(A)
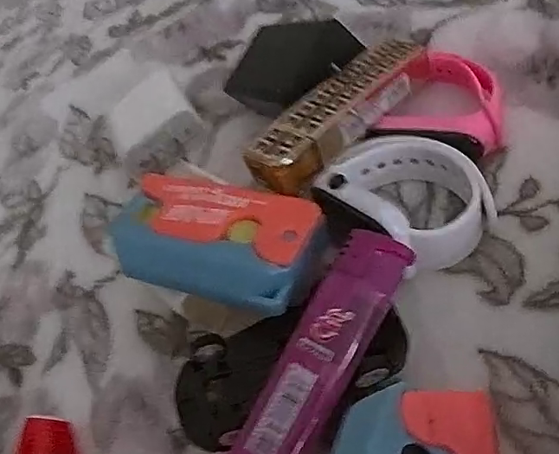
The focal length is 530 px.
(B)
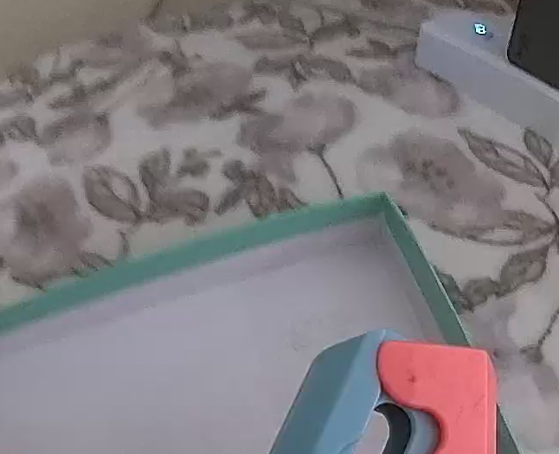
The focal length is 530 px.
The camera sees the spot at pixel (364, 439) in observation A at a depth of 0.12 metres.
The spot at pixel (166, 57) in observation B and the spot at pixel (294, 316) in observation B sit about 0.24 metres from each other.
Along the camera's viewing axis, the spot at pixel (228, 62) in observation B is 0.35 metres out.
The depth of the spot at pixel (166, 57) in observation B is 0.37 metres.
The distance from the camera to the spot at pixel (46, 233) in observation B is 0.27 metres.
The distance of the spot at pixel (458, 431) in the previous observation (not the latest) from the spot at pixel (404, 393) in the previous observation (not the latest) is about 0.02 metres.
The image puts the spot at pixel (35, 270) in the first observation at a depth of 0.26 metres.
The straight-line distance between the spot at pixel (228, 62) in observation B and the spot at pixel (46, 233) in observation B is 0.16 metres.
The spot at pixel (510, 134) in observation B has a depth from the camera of 0.28 metres.
